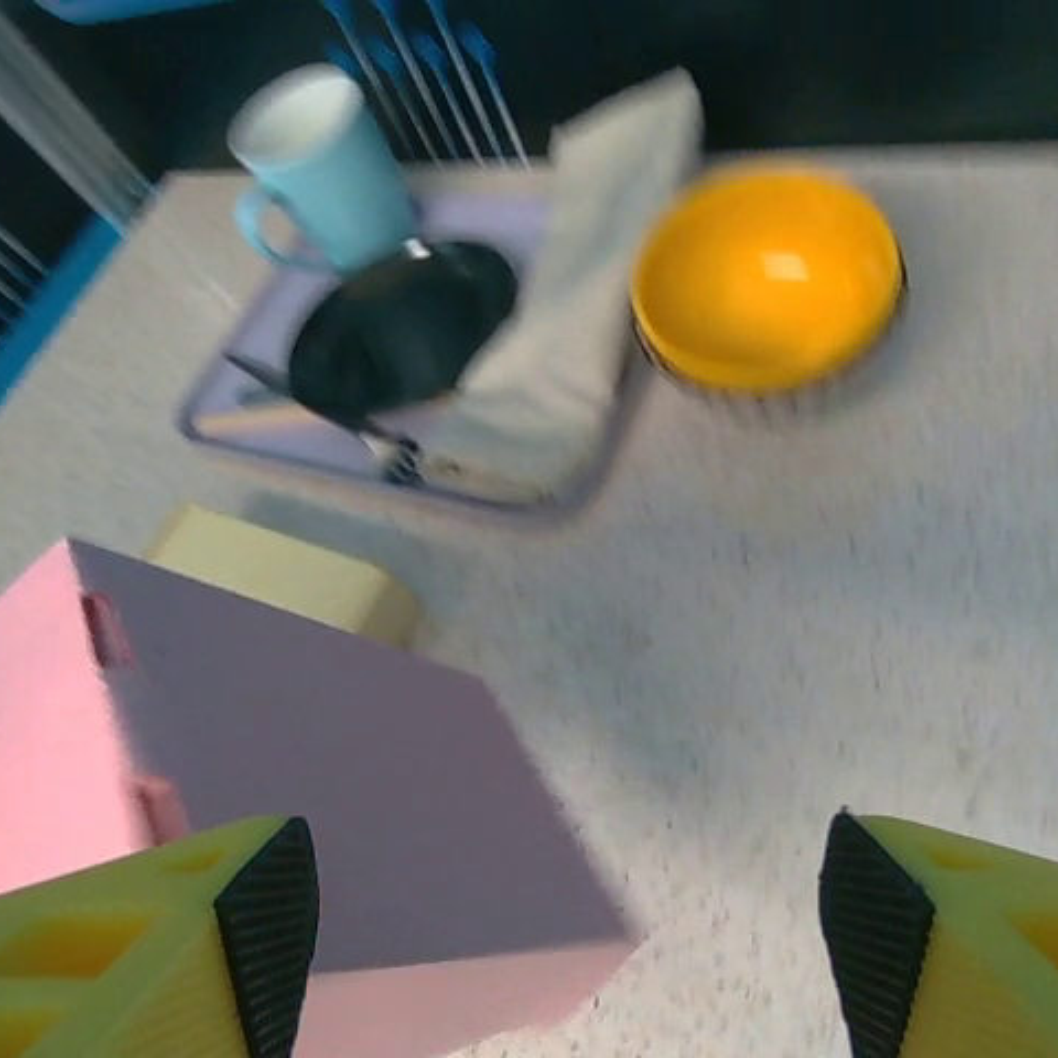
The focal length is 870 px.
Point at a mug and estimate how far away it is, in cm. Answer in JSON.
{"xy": [316, 153], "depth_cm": 49.0}
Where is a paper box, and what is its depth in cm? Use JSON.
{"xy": [115, 682], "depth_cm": 15.9}
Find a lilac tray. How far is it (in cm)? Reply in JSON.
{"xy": [228, 417], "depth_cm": 55.0}
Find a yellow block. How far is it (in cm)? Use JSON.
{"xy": [344, 594], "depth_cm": 40.3}
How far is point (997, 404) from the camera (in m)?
0.385
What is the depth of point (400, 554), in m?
0.459
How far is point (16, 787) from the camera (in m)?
0.155
